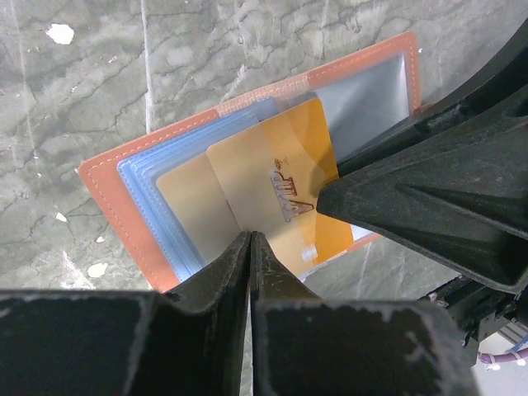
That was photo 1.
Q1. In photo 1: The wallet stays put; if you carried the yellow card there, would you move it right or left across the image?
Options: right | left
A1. right

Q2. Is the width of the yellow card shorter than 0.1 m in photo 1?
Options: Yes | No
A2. Yes

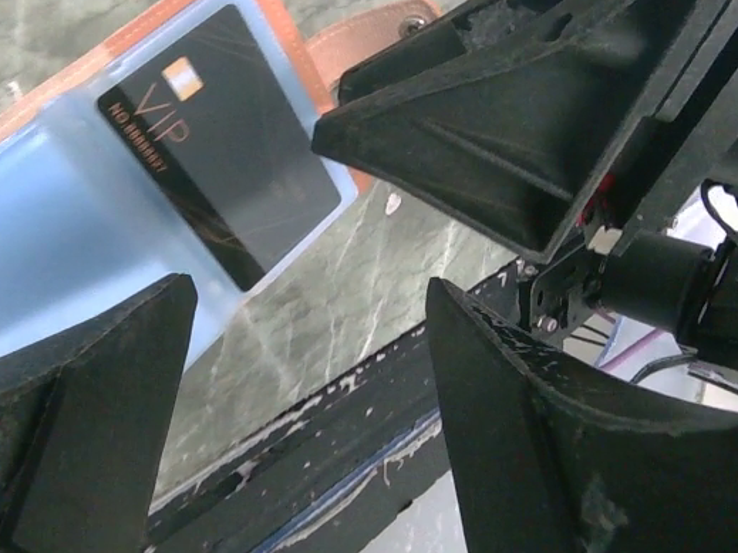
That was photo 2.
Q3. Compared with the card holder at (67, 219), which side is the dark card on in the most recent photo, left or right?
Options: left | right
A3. right

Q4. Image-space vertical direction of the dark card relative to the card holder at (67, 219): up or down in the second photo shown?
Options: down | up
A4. up

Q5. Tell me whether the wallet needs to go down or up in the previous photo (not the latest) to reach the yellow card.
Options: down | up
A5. down

